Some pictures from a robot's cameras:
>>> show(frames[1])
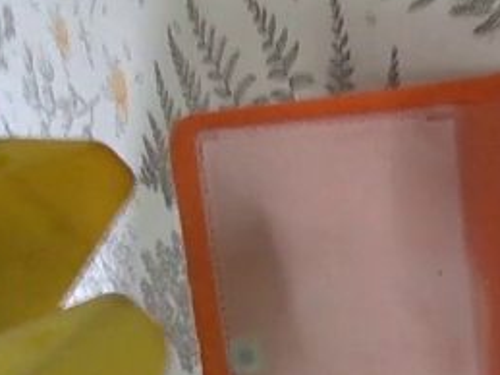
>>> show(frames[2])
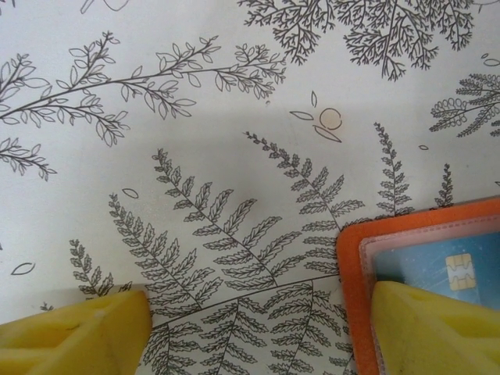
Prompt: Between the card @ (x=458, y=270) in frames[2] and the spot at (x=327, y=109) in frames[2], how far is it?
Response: Around 0.067 metres

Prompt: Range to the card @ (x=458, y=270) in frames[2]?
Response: Around 0.097 metres

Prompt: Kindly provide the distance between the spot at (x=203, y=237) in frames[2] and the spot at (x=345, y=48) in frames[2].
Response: Around 0.078 metres

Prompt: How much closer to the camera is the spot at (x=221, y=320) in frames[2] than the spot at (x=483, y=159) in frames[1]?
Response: 0.036 metres

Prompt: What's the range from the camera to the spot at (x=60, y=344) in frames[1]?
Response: Around 0.118 metres

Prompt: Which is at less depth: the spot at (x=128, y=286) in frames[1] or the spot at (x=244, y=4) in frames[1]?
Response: The spot at (x=244, y=4) in frames[1]

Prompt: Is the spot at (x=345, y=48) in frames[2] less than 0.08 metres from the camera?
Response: No

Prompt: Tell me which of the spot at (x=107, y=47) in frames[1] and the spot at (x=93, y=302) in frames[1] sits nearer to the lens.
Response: The spot at (x=93, y=302) in frames[1]

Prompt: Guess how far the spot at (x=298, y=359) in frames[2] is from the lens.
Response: Around 0.098 metres

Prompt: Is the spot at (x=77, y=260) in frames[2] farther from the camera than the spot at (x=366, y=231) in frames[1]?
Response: No

